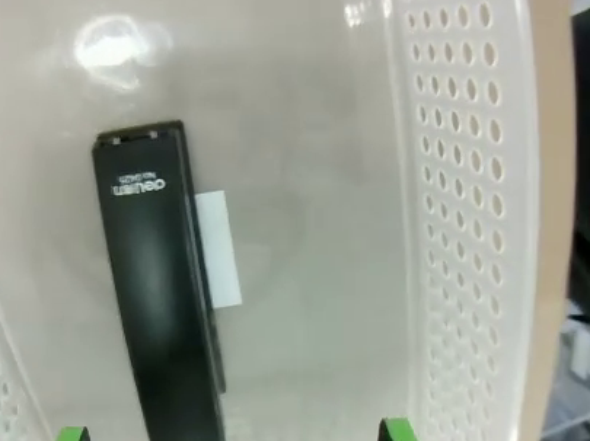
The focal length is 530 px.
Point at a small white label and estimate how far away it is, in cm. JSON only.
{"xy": [213, 203], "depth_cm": 20.4}
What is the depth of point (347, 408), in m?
0.249
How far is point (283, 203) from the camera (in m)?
0.207
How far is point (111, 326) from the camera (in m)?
0.222
